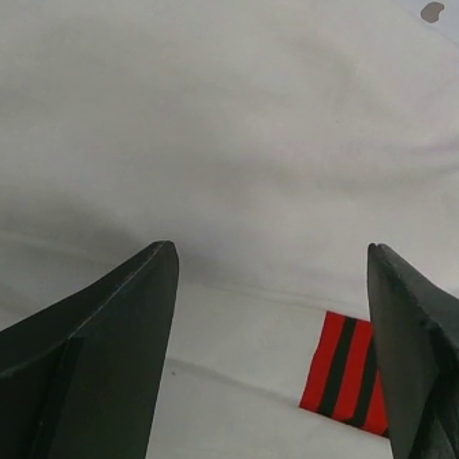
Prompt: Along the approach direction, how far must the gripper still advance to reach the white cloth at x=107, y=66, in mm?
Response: 59 millimetres.

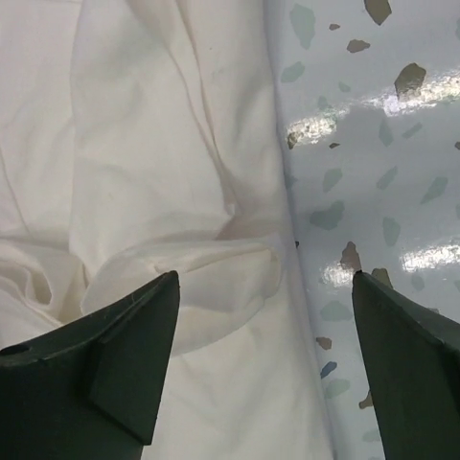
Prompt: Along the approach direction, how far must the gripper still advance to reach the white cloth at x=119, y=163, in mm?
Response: 109 millimetres.

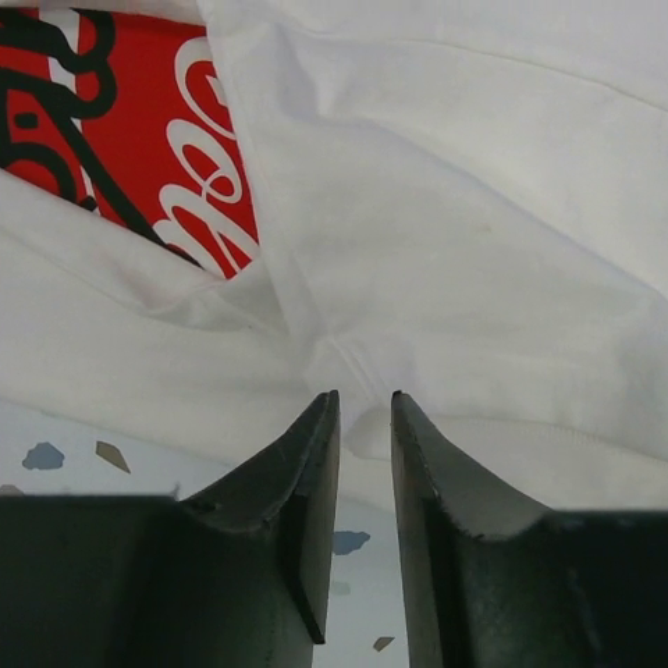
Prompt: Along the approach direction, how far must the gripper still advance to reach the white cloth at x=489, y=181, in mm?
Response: 103 millimetres.

